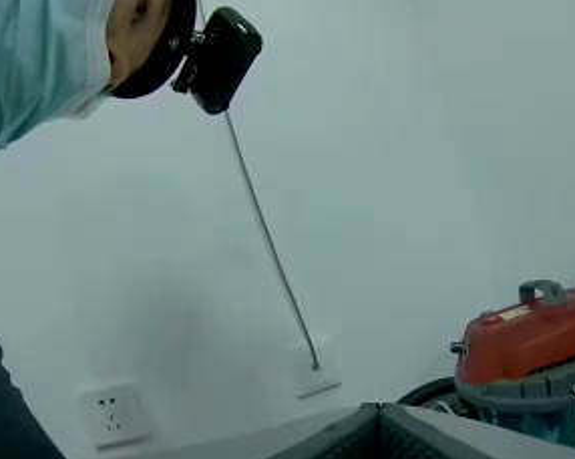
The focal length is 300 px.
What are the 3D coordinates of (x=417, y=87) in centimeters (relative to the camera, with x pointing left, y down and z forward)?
(-37.1, -44.2, 82.1)

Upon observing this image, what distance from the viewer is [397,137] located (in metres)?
0.737

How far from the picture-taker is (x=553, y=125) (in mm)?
538

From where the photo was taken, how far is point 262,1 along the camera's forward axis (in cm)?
72.0

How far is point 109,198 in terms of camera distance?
0.514 meters

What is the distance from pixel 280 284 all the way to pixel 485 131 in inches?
28.12

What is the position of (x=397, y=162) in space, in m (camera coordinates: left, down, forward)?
(-0.267, -0.173, 0.716)

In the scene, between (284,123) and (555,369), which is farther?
(284,123)

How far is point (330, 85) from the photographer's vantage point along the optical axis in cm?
71.2

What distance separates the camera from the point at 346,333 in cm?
56.3

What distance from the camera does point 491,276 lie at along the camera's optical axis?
2.386 feet

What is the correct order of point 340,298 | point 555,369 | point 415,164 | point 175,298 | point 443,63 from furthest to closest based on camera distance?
point 443,63 → point 415,164 → point 340,298 → point 175,298 → point 555,369

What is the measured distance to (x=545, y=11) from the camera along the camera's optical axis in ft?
1.656

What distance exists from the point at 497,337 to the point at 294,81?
0.671 m

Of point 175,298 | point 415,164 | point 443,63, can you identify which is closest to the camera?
point 175,298

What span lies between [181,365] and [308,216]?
0.350 meters

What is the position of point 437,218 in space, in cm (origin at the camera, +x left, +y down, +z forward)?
(-38.0, -3.3, 71.2)

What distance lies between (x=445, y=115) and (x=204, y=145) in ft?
2.340

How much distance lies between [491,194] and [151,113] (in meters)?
0.849

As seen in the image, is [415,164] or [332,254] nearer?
[332,254]

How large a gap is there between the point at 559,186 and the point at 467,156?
0.996 ft

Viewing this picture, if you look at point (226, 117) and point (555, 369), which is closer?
point (555, 369)

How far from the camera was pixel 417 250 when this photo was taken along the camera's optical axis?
0.666 m
